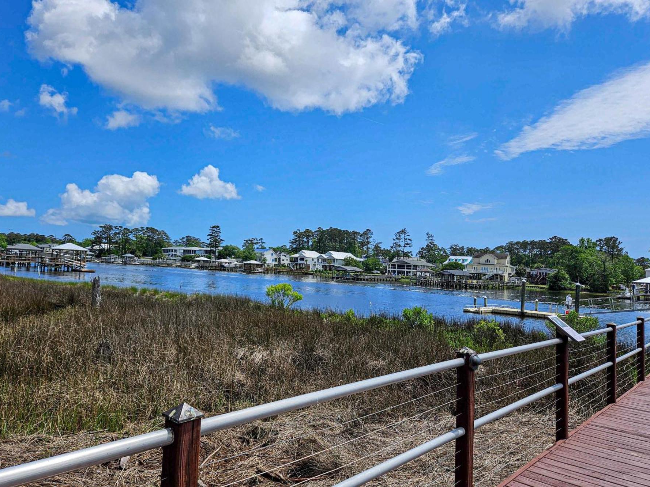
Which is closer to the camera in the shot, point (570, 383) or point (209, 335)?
point (570, 383)

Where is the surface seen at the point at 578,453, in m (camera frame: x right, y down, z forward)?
(2.07, 1.73, 3.64)

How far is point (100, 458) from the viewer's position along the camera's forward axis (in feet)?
3.65

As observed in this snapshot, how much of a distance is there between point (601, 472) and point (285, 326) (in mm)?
7423

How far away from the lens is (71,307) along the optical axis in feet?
40.3

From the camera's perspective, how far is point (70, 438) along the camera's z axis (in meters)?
3.79

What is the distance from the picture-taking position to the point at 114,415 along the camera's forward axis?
4484 millimetres

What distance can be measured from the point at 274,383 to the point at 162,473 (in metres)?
5.18

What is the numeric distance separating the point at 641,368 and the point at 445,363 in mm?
5665

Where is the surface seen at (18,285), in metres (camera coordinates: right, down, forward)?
(-13.08, 1.81, 18.11)

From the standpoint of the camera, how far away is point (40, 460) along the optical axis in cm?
96

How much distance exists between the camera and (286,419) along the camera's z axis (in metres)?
4.96

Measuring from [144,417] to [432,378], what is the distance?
15.0 feet

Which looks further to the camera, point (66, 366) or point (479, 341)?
point (479, 341)

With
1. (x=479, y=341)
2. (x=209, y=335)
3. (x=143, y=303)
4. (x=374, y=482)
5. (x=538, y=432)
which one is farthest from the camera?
(x=143, y=303)

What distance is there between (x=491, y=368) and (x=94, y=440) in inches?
245

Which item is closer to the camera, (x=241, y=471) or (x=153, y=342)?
(x=241, y=471)

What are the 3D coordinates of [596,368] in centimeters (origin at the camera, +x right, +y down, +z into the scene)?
(273, 127, 450)

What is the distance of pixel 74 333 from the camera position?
7542mm

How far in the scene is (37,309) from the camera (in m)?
11.8

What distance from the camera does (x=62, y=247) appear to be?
190ft

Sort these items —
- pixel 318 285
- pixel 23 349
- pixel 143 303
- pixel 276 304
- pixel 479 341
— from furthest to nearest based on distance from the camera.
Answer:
pixel 318 285, pixel 276 304, pixel 143 303, pixel 479 341, pixel 23 349

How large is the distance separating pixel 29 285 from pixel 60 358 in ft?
50.9
